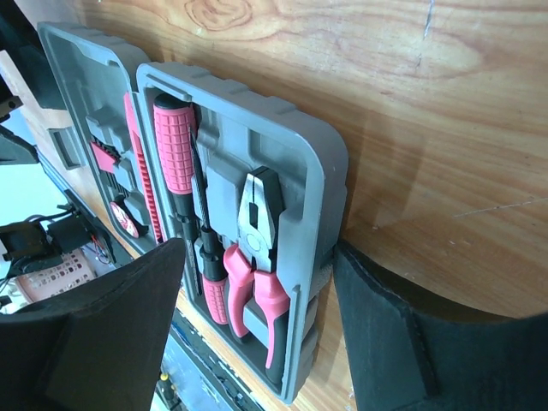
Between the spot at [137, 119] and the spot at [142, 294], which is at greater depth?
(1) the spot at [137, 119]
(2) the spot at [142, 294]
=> (1) the spot at [137, 119]
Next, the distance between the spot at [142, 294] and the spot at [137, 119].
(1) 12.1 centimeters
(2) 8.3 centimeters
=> (1) 12.1 centimeters
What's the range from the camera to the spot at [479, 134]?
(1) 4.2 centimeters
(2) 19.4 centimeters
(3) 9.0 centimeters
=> (3) 9.0 centimeters
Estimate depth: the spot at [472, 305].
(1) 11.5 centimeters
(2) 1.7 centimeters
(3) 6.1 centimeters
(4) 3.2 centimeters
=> (1) 11.5 centimeters
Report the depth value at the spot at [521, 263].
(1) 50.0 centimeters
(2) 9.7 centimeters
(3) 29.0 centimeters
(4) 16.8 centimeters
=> (2) 9.7 centimeters
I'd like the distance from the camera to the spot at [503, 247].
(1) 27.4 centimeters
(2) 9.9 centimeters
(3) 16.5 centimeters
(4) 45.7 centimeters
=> (2) 9.9 centimeters
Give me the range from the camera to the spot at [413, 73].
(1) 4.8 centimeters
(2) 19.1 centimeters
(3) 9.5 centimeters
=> (3) 9.5 centimeters
